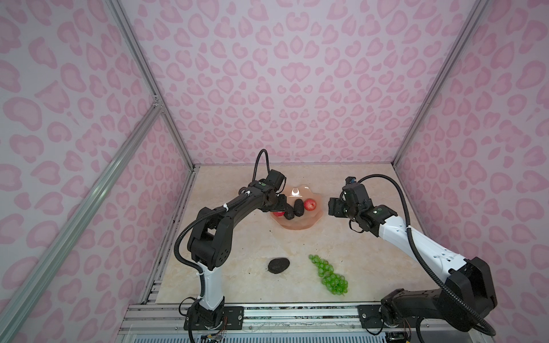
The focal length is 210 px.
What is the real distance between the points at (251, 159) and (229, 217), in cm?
74.3
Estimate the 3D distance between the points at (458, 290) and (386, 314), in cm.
33.4
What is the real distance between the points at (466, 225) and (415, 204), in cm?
29.2
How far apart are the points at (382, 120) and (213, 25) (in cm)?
83.9
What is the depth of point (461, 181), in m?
0.833
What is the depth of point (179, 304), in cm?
73.6
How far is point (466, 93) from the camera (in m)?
0.796
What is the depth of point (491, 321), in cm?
71.7
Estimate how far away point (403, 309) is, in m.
0.608
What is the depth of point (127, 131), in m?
0.788
